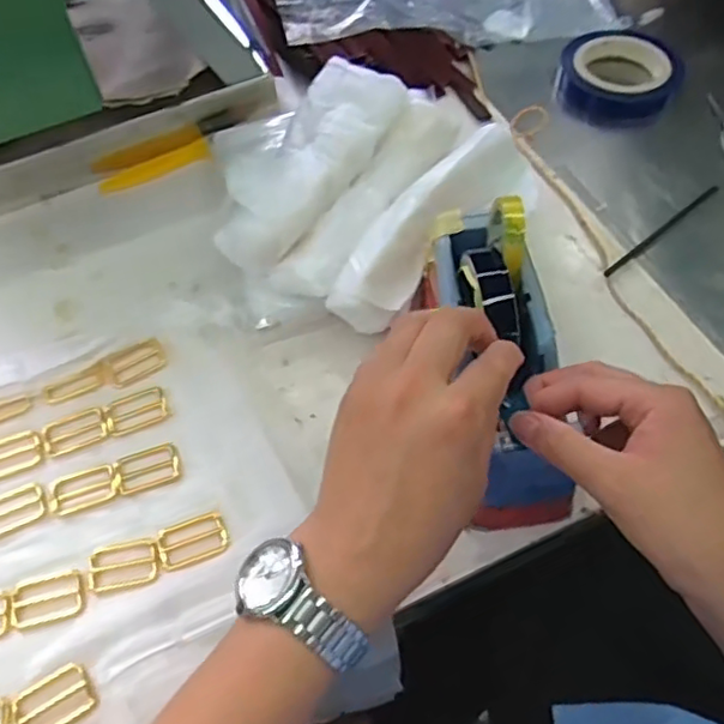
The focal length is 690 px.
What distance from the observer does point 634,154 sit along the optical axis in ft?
2.104

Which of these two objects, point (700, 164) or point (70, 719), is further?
point (700, 164)

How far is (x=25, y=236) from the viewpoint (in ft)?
2.084

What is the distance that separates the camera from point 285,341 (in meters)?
0.536

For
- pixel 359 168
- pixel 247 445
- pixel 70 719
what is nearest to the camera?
pixel 70 719

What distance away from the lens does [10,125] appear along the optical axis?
1.446 feet

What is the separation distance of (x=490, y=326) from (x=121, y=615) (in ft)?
0.943

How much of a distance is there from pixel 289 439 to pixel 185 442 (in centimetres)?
7.6

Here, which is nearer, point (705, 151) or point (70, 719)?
point (70, 719)

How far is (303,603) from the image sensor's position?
0.323 meters

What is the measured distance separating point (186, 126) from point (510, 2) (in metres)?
0.382

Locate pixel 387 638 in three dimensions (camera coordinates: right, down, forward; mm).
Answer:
(16, 168, 422)

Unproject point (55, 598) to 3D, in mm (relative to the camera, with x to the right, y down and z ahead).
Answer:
(-196, 151, 442)

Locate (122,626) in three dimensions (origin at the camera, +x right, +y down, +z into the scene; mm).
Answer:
(-148, 163, 427)

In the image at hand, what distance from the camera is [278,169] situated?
0.527 m

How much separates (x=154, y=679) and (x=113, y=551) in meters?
0.088

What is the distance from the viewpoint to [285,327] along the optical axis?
1.756 feet

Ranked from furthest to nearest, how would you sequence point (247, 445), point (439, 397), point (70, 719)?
1. point (247, 445)
2. point (70, 719)
3. point (439, 397)

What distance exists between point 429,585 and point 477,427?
0.154 meters

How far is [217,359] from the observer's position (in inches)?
20.22

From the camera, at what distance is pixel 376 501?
0.323 metres

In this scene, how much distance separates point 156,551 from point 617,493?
0.292m

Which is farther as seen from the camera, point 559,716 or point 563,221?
point 563,221
